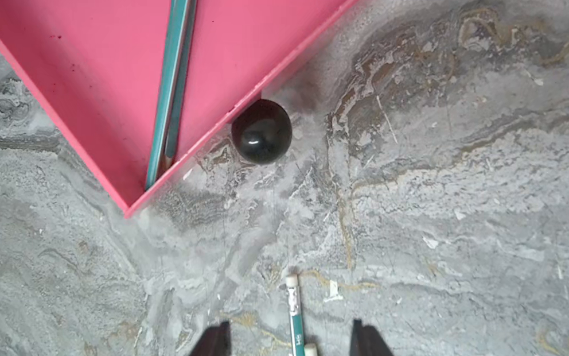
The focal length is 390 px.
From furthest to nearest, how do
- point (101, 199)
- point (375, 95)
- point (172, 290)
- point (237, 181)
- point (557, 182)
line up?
point (101, 199) > point (172, 290) > point (237, 181) > point (375, 95) > point (557, 182)

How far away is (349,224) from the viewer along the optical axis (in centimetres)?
22.2

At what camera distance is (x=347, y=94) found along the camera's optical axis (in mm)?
218

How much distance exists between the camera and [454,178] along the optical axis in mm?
196

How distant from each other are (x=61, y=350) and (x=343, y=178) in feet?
0.882

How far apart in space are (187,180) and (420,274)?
0.520 ft

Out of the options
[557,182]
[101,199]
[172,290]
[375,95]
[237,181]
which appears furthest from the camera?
[101,199]

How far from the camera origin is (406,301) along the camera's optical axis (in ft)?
0.690

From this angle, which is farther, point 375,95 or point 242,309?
point 242,309

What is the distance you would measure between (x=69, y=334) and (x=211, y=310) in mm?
140

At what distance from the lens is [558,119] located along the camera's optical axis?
0.175 m

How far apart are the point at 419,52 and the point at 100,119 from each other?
182 mm

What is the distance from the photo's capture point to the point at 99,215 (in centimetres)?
30.8

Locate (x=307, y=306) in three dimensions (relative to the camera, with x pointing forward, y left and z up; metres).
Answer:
(0.236, -0.013, -0.069)

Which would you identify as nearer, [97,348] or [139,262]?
[139,262]

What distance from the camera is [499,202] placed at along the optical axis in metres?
0.188

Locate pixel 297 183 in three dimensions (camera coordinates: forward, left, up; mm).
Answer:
(234, -8, -2)

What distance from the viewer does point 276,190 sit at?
0.241m

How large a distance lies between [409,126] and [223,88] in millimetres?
103

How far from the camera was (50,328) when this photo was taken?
33.5 centimetres

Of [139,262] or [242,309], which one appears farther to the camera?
[139,262]

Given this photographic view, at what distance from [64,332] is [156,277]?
10.6 centimetres

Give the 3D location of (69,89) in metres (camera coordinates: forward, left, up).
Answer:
(0.216, 0.122, 0.047)
